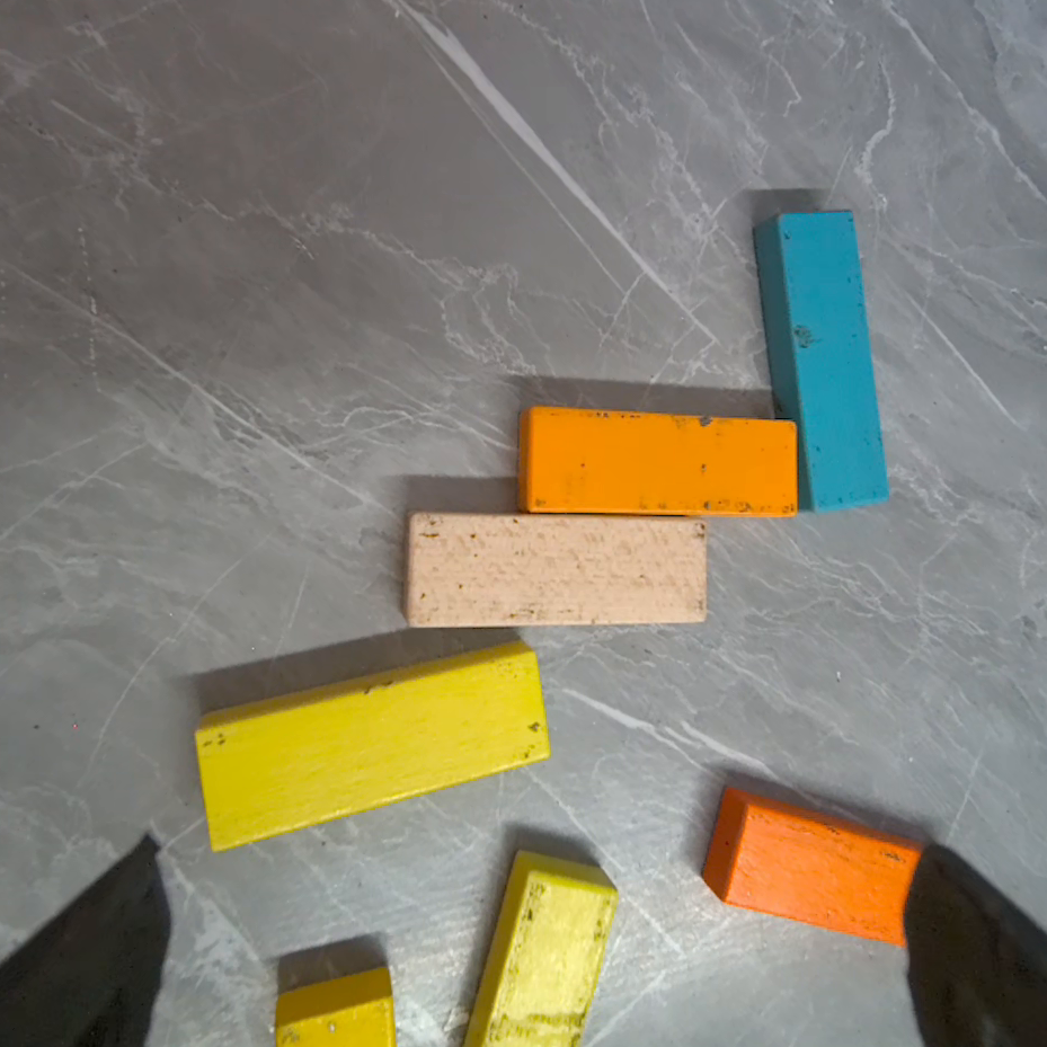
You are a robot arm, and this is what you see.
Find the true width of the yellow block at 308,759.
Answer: 3.1cm
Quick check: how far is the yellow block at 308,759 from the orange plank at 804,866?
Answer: 15.1cm
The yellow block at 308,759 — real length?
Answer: 8.7cm
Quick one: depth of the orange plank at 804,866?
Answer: 23.1cm
